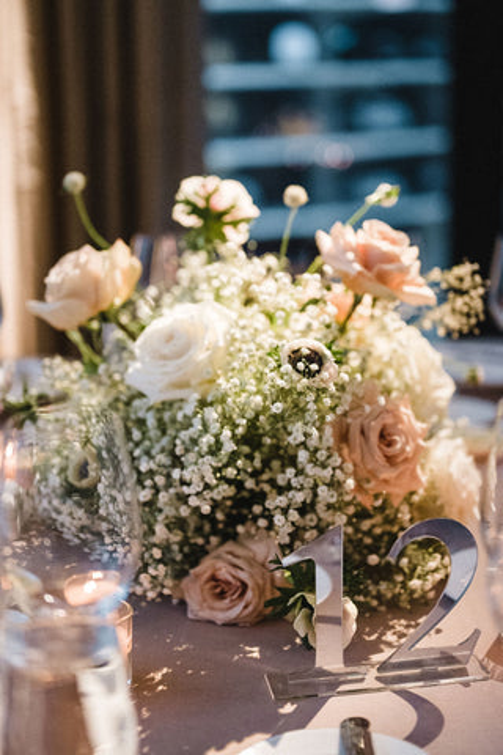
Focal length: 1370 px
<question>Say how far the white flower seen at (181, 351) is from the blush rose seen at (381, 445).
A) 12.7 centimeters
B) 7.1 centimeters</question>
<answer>A</answer>
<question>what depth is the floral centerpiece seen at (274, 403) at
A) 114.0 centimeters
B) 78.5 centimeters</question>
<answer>B</answer>
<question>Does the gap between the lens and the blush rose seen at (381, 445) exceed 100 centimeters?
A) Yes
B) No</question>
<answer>B</answer>
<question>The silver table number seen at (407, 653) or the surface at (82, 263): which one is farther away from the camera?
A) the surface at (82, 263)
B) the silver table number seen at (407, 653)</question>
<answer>A</answer>
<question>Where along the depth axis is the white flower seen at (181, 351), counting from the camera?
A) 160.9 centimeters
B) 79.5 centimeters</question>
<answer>B</answer>
